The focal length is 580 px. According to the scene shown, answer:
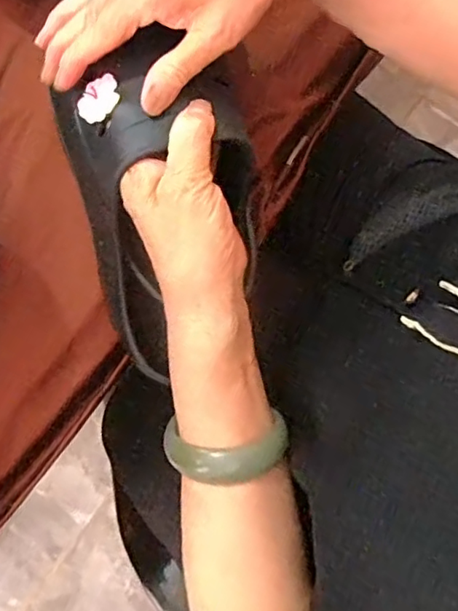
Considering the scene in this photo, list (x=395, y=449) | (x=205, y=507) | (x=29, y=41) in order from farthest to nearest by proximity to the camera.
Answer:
(x=29, y=41) > (x=205, y=507) > (x=395, y=449)

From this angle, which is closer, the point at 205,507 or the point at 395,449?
the point at 395,449

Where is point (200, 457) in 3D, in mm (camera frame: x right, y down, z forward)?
(-17, 74, 321)

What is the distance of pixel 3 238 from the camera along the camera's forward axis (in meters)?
0.38

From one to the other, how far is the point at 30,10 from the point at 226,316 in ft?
0.88

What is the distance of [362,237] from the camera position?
43.9cm

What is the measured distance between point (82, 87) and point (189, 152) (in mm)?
90

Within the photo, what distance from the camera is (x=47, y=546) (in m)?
0.96

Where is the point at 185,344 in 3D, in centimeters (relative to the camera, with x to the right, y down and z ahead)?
(-2.3, 1.7, 30.1)

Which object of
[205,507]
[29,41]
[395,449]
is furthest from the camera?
[29,41]

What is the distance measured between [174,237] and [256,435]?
0.11 metres

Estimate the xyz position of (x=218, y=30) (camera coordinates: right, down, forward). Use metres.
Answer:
(-0.005, -0.141, 0.273)

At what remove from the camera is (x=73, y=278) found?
15.26 inches

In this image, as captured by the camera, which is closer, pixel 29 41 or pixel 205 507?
pixel 205 507

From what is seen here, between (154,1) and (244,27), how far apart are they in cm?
4.8

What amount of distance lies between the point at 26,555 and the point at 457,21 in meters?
0.94

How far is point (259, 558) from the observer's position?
0.33 m

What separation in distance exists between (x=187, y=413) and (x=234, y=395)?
2.8cm

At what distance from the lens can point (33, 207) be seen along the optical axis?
374mm

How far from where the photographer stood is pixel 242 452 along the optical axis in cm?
31.8

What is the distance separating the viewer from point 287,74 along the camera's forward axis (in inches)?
15.37

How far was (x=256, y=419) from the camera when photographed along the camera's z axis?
32.1 cm
